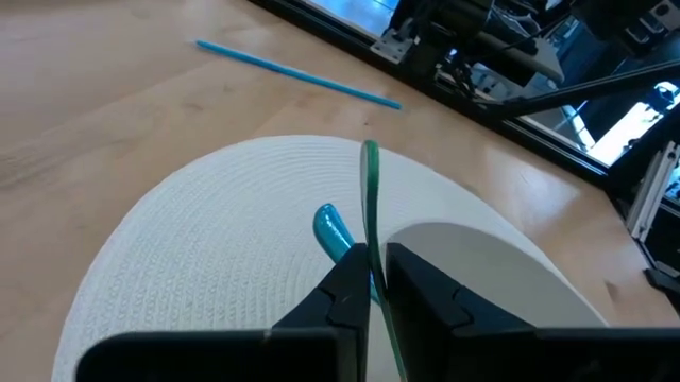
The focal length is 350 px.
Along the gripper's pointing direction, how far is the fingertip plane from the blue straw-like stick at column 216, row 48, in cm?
31.8 cm.
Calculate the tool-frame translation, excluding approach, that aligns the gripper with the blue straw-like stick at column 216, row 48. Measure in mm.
Left by 153 mm, up by 79 mm.
